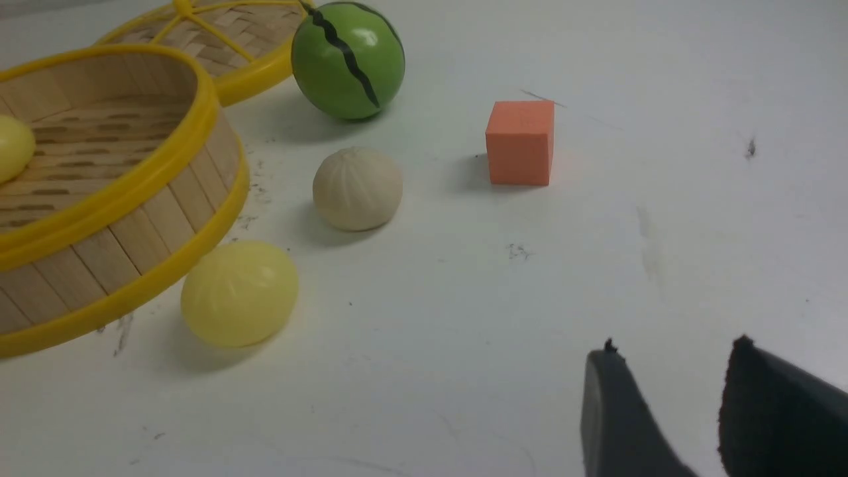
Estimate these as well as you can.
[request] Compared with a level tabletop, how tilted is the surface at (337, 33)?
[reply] 37°
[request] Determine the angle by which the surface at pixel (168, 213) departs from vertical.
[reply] 3°
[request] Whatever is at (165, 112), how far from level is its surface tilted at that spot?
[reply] 7°
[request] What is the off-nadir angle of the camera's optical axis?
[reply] 48°
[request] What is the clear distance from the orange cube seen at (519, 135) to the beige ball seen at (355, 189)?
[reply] 50mm
